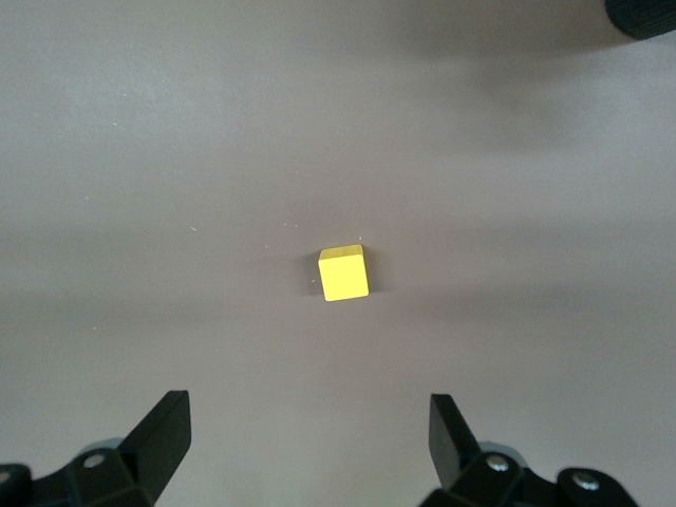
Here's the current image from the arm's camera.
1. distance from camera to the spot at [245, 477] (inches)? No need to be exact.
23
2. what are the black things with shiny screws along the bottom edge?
the gripper's fingers
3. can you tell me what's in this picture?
a small yellow block sits on a plain grey surface, with two black gripper fingers at the bottom and part of a dark object in the top right corner.
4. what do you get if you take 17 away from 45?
45 minus 17 is 28.
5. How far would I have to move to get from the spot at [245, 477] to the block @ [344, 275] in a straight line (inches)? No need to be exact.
14
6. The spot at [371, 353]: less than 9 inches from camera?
no
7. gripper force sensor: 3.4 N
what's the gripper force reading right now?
the gripper force is 3.4 N.
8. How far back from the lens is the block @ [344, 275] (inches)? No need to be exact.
18
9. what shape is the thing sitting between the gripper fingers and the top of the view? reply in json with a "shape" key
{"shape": "cube"}
